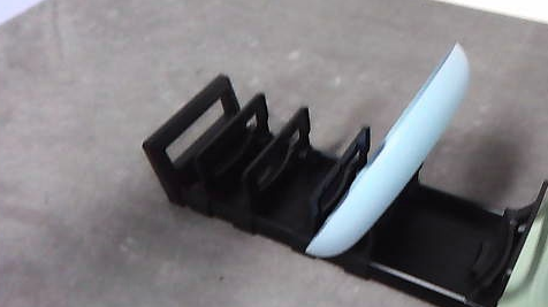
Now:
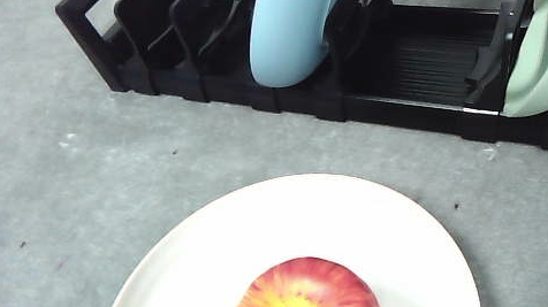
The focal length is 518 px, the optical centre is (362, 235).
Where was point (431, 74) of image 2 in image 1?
[442, 252]
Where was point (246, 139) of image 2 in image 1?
[284, 279]
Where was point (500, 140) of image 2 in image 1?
out of view
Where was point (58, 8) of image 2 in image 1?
[146, 144]
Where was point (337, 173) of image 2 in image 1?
out of view
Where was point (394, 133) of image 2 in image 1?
[406, 301]
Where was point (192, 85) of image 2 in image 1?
[245, 220]
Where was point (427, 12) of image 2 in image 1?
[446, 197]
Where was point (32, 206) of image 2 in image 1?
[92, 305]
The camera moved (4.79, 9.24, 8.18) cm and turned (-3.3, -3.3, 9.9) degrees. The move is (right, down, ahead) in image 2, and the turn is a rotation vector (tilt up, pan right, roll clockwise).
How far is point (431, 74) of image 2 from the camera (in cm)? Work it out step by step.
Same point in image 1: (442, 252)
Lens distortion: small
Corrected for the turn = (442, 252) rotated by (3.3, 3.3, -9.9) degrees = (472, 206)
Disparity in y = 206 - 74 = 132 px
Pixels from centre = 206 - 235 = -29 px
Depth = (focal length × move down - pixels from centre × move ahead) / disparity = (518 × 9.24 - (-29) × 8.18) / 132 = (4786.32 - (-237.22)) / 132 = 5023.54 / 132 = 38.1 cm
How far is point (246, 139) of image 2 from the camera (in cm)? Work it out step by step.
Same point in image 1: (284, 279)
Lens distortion: small
Corrected for the turn = (284, 279) rotated by (3.3, 3.3, -9.9) degrees = (320, 259)
Disparity in y = 259 - 139 = 120 px
Pixels from centre = 259 - 235 = 24 px
Depth = (focal length × move down - pixels from centre × move ahead) / disparity = (518 × 9.24 - 24 × 8.18) / 120 = (4786.32 - 196.32) / 120 = 4590 / 120 = 38.2 cm
